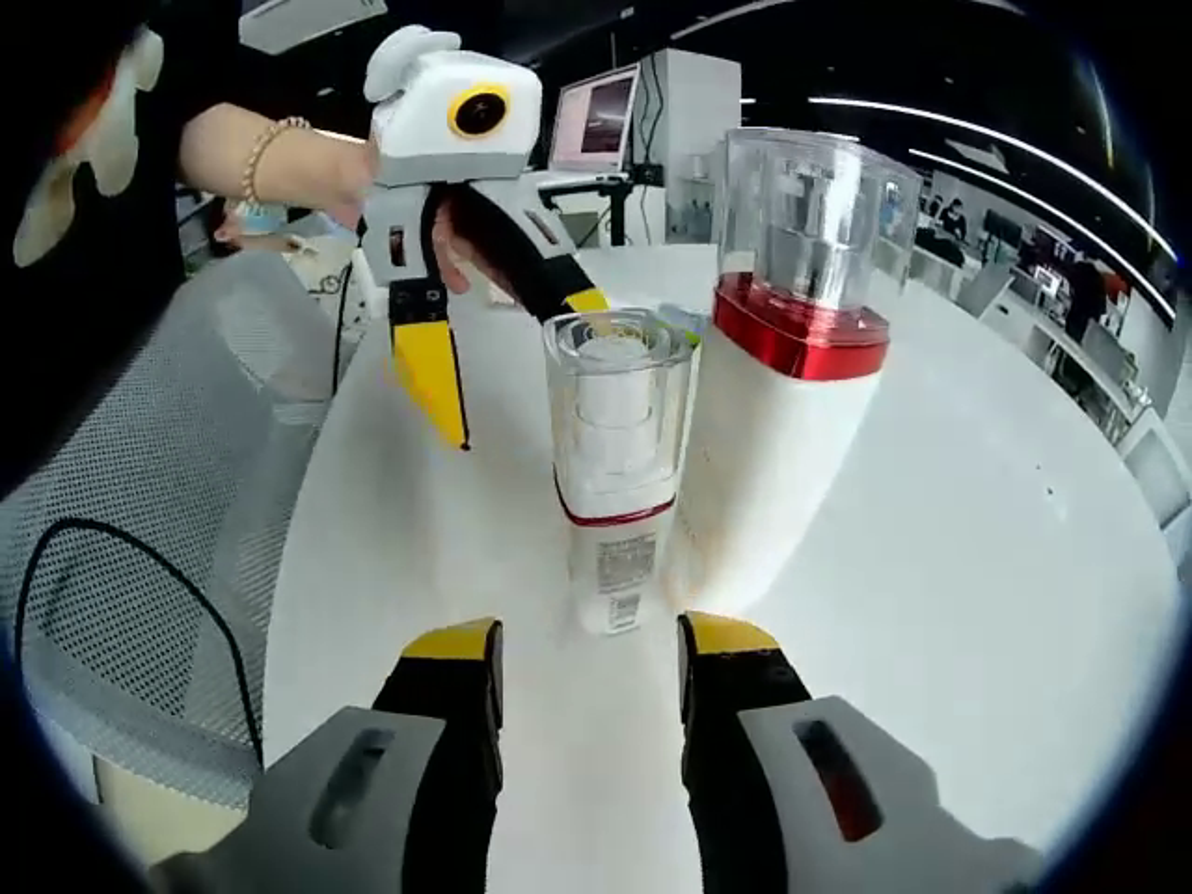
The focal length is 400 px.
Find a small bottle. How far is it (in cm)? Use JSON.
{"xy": [619, 364], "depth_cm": 6.9}
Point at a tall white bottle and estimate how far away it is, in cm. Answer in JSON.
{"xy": [792, 352], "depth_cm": 6.9}
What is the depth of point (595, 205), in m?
1.693
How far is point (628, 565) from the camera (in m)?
0.105
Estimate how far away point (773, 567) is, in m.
0.119
